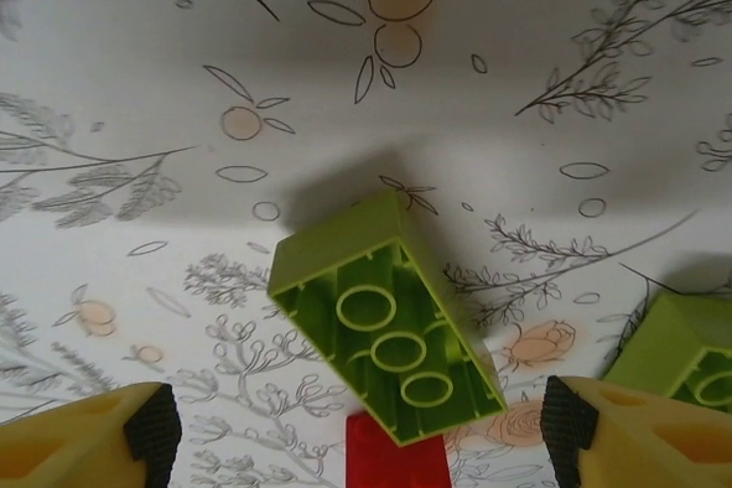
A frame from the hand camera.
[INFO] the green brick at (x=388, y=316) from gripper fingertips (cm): 2.0
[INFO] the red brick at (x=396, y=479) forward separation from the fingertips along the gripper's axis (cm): 2.6
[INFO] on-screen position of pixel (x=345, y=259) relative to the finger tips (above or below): above
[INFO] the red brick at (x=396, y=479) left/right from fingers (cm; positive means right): 1.2
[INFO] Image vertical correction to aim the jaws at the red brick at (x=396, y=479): down
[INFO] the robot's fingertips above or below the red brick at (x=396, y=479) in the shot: above
